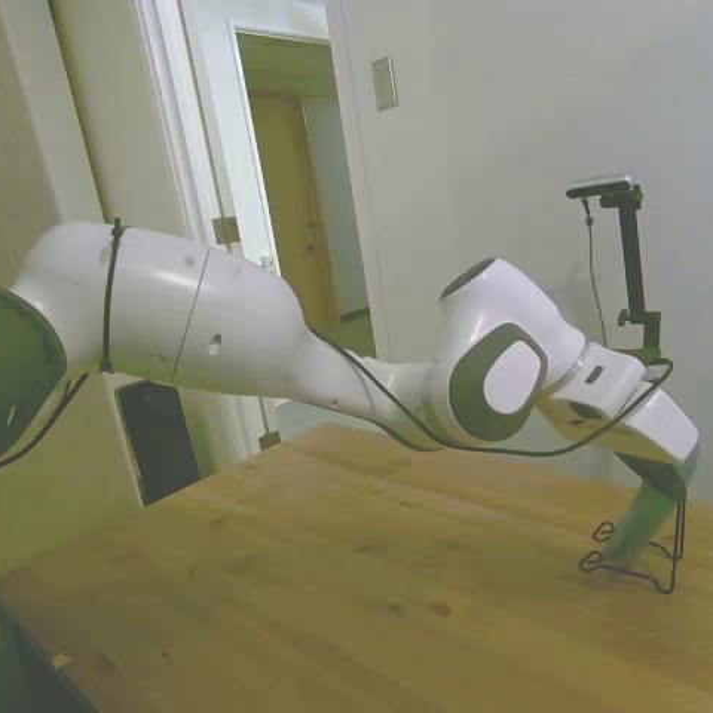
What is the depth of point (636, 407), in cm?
52.7
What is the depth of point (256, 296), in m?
0.42
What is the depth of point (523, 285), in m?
0.55
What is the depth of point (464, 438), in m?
0.52
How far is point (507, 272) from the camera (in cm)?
54.7
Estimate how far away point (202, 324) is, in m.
0.40
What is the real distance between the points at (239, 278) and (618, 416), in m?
0.35
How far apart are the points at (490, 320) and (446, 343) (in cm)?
4.6
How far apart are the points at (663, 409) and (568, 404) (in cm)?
8.3
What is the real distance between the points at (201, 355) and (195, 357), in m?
0.004
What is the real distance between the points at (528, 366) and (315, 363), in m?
0.19
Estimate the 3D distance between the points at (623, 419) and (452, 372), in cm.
16.2
